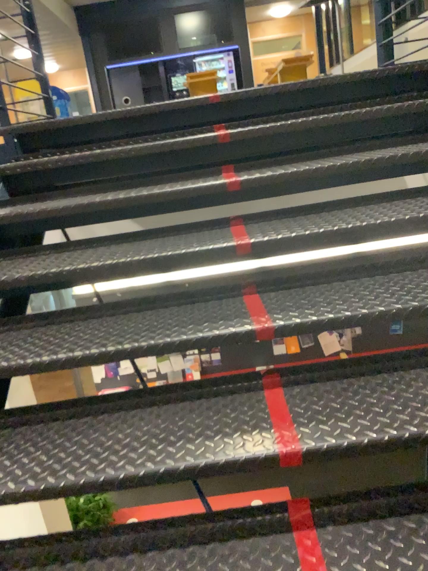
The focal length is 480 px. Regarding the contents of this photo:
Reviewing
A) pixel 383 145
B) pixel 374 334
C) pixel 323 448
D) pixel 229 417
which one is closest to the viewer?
pixel 323 448

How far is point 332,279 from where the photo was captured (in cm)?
150

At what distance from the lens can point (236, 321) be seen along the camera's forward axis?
132 centimetres

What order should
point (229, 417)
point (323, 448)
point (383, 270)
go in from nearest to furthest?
1. point (323, 448)
2. point (229, 417)
3. point (383, 270)

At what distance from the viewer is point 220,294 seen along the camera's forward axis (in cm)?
153

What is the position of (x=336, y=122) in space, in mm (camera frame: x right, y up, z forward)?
(547, 692, 2109)

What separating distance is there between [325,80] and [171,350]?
5.30 feet

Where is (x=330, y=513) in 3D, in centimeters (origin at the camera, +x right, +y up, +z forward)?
(26, -51, 104)

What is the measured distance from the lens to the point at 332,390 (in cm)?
121

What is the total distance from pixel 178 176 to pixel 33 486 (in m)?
1.33

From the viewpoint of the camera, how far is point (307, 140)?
204cm

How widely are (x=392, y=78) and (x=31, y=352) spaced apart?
194cm

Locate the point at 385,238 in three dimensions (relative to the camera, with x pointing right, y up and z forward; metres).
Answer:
(0.56, 0.13, 1.54)

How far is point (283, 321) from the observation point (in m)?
1.28

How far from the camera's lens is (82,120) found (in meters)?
2.29

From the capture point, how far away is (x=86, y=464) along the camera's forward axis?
106 centimetres

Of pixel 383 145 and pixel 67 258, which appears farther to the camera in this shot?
pixel 383 145

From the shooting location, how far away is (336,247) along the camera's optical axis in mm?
1533

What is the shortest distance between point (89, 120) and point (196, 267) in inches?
45.9

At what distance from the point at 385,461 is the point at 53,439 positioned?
0.79 meters

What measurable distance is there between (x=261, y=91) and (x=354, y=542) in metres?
2.06

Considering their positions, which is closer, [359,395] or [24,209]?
[359,395]

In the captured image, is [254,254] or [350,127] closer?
[254,254]
